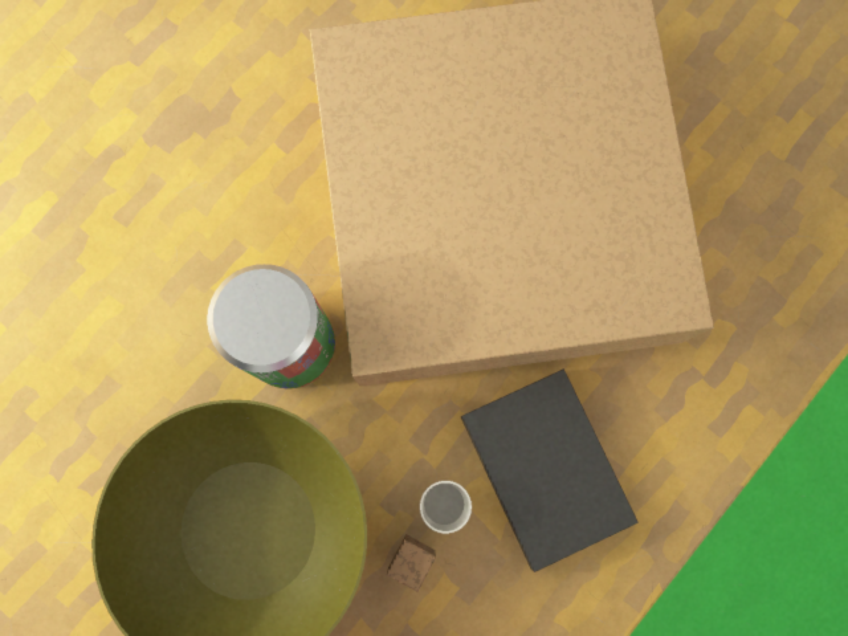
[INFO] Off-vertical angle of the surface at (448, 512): 90 deg
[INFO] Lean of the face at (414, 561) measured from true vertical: 90 deg
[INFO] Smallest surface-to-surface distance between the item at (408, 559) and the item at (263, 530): 1.7 centimetres
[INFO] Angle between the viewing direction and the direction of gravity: 9 deg
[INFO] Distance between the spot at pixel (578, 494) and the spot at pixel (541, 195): 20.5 centimetres
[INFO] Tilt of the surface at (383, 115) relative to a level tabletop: 0 deg
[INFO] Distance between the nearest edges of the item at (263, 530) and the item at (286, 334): 1.5 centimetres
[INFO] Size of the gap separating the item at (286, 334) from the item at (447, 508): 11.0 centimetres
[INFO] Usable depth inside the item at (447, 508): 4.2 centimetres
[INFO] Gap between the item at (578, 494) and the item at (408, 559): 5.5 centimetres
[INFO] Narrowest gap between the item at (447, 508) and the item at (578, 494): 2.0 centimetres
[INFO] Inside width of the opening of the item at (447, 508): 3.1 centimetres
